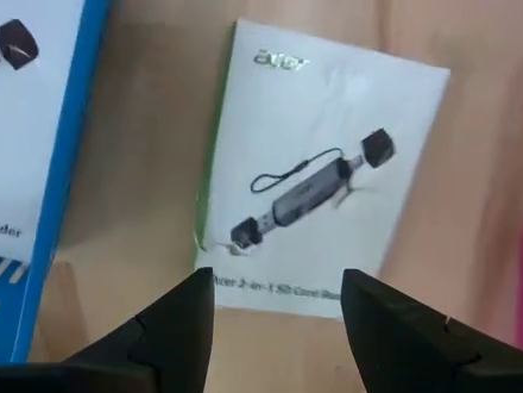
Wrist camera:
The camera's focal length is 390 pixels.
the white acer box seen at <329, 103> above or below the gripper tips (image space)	Above.
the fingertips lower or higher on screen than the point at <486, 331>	Higher.
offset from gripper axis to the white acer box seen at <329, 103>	0.024 meters right; 0.046 meters up.
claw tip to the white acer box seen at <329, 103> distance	0.084 meters.
